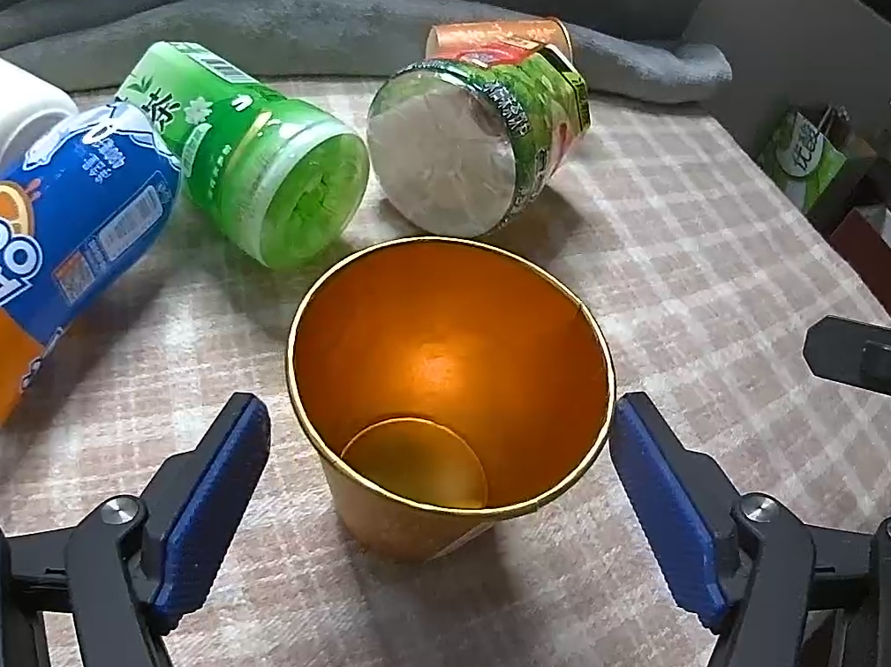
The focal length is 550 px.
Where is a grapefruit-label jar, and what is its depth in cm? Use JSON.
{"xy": [476, 146], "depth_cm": 21.6}
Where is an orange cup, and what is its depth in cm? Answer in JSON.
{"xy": [450, 393], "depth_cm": 17.0}
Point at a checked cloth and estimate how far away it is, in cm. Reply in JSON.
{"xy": [671, 243], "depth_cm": 30.8}
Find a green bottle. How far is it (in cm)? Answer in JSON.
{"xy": [257, 163], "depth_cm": 18.2}
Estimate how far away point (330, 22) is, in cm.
31.5
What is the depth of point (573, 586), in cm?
15.8
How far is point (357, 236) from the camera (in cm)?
24.9
